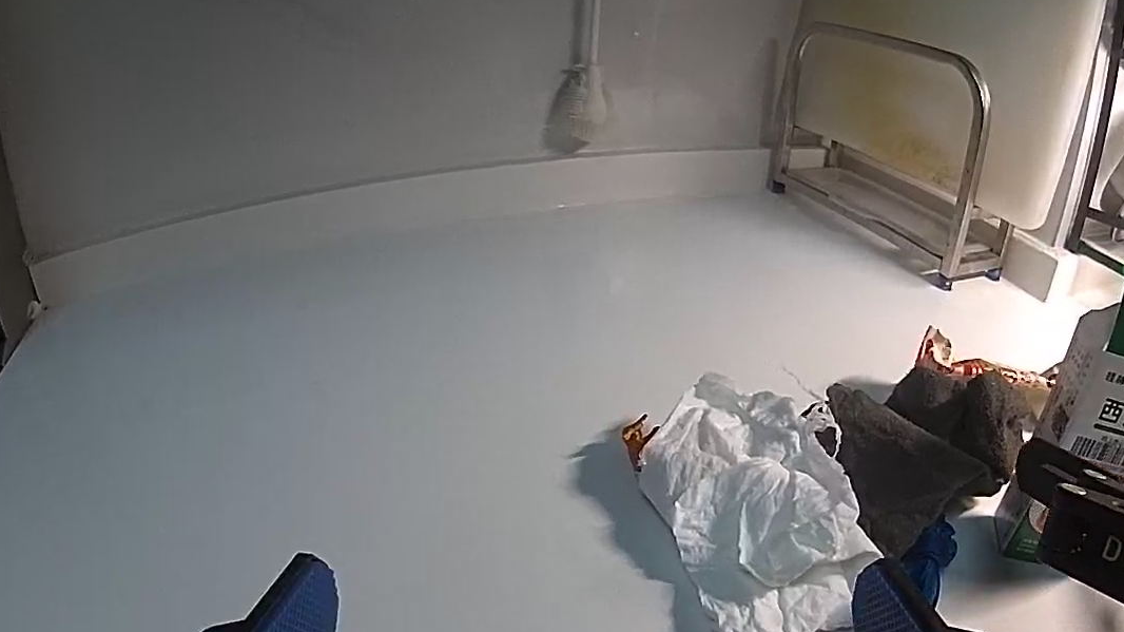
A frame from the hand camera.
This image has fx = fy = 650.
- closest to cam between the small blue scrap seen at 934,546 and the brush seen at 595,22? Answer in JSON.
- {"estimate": "small blue scrap"}
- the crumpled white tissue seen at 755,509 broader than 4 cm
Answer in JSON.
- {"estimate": true}
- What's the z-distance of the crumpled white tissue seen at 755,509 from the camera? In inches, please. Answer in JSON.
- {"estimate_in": 8.4}
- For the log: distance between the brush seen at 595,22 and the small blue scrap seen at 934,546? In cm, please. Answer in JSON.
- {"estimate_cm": 43.3}
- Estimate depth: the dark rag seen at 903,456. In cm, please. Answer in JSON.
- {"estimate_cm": 21.7}
